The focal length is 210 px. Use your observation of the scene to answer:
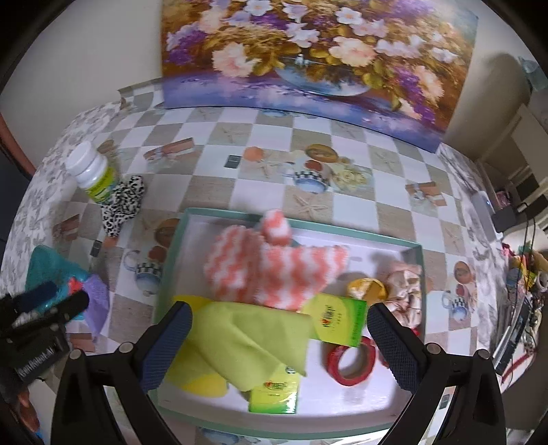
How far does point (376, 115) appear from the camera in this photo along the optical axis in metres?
0.309

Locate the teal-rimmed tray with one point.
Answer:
[387, 241]

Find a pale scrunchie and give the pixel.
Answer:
(406, 290)

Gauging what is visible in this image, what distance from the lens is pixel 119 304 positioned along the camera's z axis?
19.8 cm

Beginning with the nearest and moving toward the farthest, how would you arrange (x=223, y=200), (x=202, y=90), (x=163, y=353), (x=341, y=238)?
(x=163, y=353) < (x=341, y=238) < (x=223, y=200) < (x=202, y=90)

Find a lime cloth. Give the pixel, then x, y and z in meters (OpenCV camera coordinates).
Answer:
[253,342], at (-0.018, 0.078, 0.149)

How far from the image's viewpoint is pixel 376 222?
261 mm

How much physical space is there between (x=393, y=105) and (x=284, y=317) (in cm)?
39.6

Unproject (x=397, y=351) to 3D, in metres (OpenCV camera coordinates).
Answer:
(0.051, 0.047, 0.070)

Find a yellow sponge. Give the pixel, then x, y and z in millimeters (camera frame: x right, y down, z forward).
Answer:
(201,379), at (-69, 126, 152)

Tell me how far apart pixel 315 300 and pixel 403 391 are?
0.182m

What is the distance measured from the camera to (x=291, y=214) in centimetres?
25.6

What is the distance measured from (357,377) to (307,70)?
442mm

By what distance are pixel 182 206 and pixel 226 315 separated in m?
0.169

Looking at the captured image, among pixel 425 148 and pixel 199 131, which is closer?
pixel 199 131

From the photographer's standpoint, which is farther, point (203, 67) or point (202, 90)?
point (202, 90)

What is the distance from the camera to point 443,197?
293 millimetres

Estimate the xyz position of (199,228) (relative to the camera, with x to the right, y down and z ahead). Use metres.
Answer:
(-0.092, -0.015, 0.236)

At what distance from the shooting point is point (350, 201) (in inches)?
10.59

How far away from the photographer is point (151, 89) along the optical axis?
32.5 centimetres

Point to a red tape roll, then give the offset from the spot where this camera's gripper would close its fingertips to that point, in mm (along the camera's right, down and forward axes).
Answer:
[349,362], offset (78, 97, 64)

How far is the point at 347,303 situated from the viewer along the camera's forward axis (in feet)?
0.604

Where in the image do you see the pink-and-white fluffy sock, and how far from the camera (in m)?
(274, 270), 0.142 m
